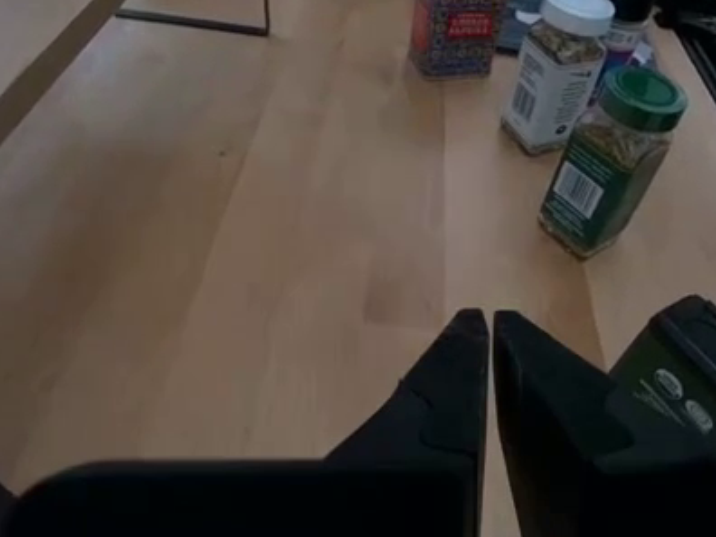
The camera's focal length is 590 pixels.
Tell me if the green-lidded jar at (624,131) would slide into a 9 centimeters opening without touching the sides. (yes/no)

yes

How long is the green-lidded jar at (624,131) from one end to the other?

11.0 centimeters

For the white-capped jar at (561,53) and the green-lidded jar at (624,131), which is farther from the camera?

the white-capped jar

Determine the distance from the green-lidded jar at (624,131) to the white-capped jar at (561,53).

9.6 centimeters

